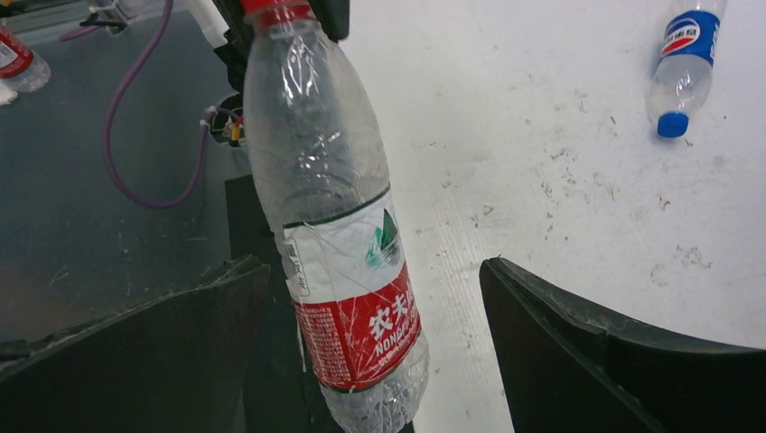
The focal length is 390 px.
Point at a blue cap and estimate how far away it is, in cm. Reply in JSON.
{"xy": [674, 121], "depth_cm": 46.5}
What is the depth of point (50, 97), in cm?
61.2
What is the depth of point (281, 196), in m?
0.15
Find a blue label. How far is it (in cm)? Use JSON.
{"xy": [693, 27], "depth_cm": 48.9}
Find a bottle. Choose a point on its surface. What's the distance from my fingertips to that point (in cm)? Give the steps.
Where the fingertips would meet: pixel (372, 264), depth ≈ 14.9 cm
Bottle: pixel (314, 143), depth ≈ 14.8 cm
Forward = object depth - fingertip depth = 14.8 - 14.9 = -0.1 cm
Right of the fingertips ≈ -2.2 cm
Down from the fingertips ≈ -4.6 cm
Straight-line distance = sqrt(forward^2 + right^2 + down^2) = sqrt((-0.1)^2 + (-2.2)^2 + (-4.6)^2) = 5.1 cm
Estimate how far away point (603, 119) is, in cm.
51.2
